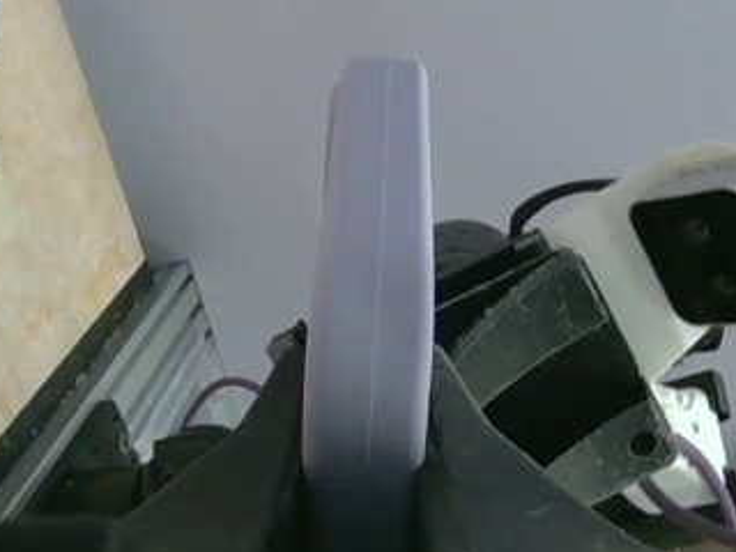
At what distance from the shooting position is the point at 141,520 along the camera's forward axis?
0.082 m

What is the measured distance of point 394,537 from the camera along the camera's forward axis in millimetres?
99

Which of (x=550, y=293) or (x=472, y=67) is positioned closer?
(x=550, y=293)

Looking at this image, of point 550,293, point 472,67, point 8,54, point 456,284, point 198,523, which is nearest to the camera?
point 198,523

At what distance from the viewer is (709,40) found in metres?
0.770

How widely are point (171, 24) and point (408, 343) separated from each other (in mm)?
777

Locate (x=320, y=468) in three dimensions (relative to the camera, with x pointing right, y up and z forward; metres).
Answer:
(-0.005, -0.019, 0.098)

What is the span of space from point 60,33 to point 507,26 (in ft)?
1.154

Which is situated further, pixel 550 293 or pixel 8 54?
pixel 8 54

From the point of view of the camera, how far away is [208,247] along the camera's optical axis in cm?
91.6

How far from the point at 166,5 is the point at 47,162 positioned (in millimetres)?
185

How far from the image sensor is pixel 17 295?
0.659 m

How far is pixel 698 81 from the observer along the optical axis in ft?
2.577

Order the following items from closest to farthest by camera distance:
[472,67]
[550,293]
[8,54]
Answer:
[550,293] < [8,54] < [472,67]

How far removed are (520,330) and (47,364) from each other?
499 mm

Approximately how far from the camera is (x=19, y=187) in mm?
681

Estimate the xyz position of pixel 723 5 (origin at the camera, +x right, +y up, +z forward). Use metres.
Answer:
(0.274, 0.209, 0.757)

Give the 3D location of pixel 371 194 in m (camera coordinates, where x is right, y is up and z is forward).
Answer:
(0.000, 0.009, 0.111)

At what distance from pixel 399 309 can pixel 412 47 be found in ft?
2.396

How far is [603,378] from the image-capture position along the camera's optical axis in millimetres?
280

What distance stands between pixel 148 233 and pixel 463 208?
0.291 meters

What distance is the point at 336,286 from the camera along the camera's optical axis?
4.10 inches

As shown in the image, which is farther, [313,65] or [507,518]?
[313,65]
